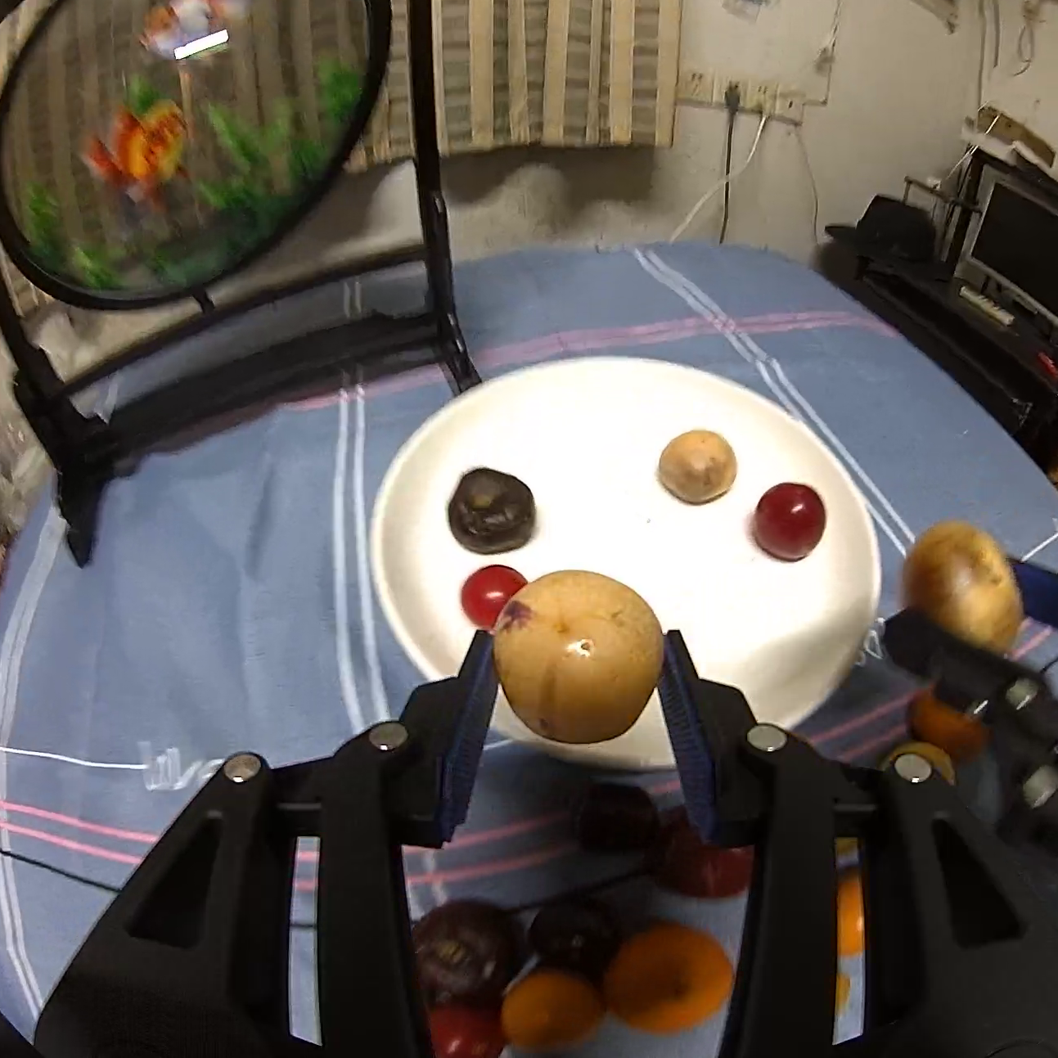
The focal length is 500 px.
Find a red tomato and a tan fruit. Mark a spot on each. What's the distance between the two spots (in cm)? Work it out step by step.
Red tomato: pixel (495, 583), depth ≈ 21.0 cm
Tan fruit: pixel (577, 642), depth ≈ 10.1 cm
Difference in the image plane ≈ 3.4 cm
Depth difference = 21.0 - 10.1 = 10.9 cm
Total distance = √(difference in the image plane² + depth difference²) = √(3.4² + 10.9²) = 11.4 cm
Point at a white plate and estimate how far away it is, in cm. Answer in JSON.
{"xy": [768, 628], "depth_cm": 22.8}
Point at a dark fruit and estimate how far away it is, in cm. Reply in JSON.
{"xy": [614, 816], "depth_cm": 15.7}
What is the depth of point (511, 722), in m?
0.171
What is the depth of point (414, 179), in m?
0.751
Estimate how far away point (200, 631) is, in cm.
21.4
